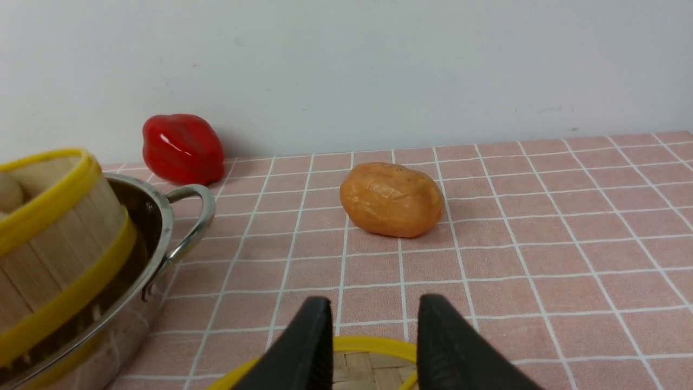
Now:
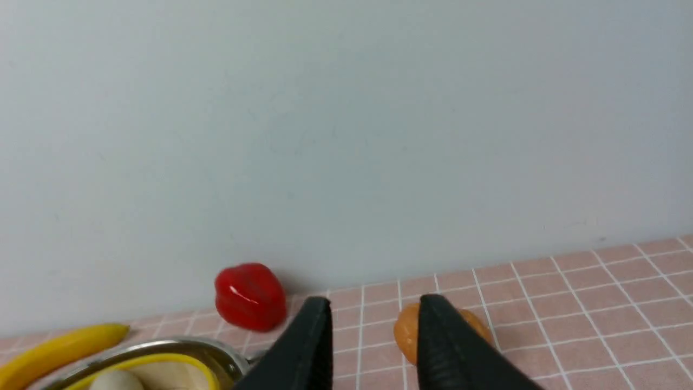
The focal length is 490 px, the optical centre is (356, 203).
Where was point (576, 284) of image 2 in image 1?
[541, 167]
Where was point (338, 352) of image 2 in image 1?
[276, 213]
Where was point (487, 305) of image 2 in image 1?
[444, 180]
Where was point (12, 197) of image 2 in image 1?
out of view
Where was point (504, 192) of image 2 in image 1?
[481, 62]
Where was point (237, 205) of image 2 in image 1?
[175, 39]
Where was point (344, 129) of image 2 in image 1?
out of view
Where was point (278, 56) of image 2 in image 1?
out of view
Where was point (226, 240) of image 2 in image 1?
[161, 84]
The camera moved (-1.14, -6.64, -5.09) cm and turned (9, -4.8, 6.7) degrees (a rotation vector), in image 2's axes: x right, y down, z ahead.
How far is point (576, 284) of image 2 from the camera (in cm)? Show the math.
Match in image 1: (541, 167)
Lens distortion: small
With the camera's turn undone = (541, 167) rotated by (-9, 4.8, -6.7) degrees = (588, 220)
Shift in y = 220 − 284 = -64 px
Pixels from centre = 220 − 203 = 17 px
Depth = (focal length × move down − pixels from centre × move ahead) ÷ shift = (490 × (-6.64) − 17 × (-5.09)) ÷ (-64) = (-3253.6 − (-86.53)) ÷ (-64) = -3167.07 ÷ (-64) = 49.5 cm
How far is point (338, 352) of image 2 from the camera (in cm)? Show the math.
Match in image 1: (276, 213)
Lens distortion: small
With the camera's turn undone = (276, 213) rotated by (-9, 4.8, -6.7) degrees = (323, 297)
Shift in y = 297 − 352 = -55 px
Pixels from centre = 297 − 203 = 94 px
Depth = (focal length × move down − pixels from centre × move ahead) ÷ shift = (490 × (-6.64) − 94 × (-5.09)) ÷ (-55) = (-3253.6 − (-478.46)) ÷ (-55) = -2775.14 ÷ (-55) = 50.5 cm
